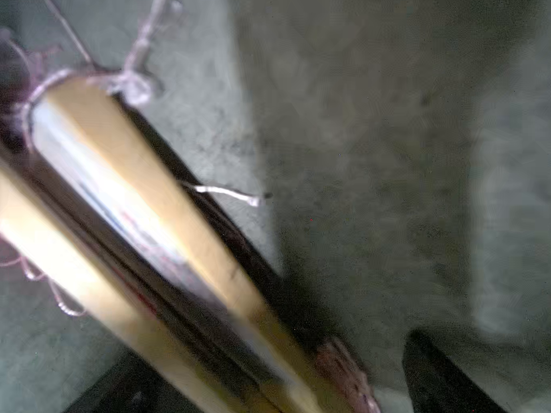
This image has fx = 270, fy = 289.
[request] From the camera, how far is the point at (72, 35) in cm?
[reply] Somewhere near 6.9 centimetres.
[request] From the camera, how far is the point at (453, 13) in cm?
[reply] Somewhere near 4.5 centimetres.
[request] From the camera, how far is the point at (130, 252) in cm?
[reply] Somewhere near 8.4 centimetres.
[request] From the camera, how far is the point at (263, 131) in cm?
[reply] Somewhere near 7.0 centimetres.
[request] From the camera, how far is the point at (356, 137) in cm?
[reply] Somewhere near 6.3 centimetres.
